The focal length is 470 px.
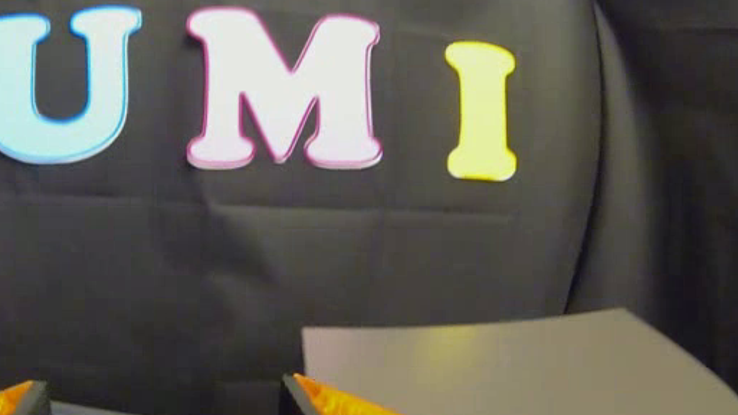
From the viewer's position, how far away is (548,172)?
0.956m

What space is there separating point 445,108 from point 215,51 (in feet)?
1.441

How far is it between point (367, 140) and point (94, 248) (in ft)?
1.723

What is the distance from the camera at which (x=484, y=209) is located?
0.927 m

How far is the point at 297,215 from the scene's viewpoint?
0.806m

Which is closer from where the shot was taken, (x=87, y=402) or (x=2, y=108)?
(x=2, y=108)

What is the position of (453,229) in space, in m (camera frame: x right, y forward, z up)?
(0.169, 0.911, -0.048)

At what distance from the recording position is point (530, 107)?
0.932 m

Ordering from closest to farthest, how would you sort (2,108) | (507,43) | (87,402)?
1. (2,108)
2. (87,402)
3. (507,43)

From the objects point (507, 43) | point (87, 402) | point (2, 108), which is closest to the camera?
point (2, 108)

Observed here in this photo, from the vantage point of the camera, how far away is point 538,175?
3.122ft

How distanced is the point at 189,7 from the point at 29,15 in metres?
0.290

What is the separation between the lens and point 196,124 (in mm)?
729

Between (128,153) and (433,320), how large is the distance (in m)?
0.678

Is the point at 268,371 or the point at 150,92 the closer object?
the point at 150,92

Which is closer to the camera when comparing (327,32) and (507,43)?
(327,32)

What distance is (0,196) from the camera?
2.027 feet

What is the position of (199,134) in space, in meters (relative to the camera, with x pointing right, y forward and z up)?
(-0.276, 0.733, 0.139)

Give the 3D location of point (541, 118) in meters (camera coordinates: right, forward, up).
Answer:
(0.383, 0.940, 0.197)

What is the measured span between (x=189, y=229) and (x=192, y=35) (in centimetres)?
38.3

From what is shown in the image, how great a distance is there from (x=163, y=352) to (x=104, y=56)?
2.013 feet

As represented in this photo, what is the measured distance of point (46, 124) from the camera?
63.3cm

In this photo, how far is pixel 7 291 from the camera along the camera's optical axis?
0.639 meters
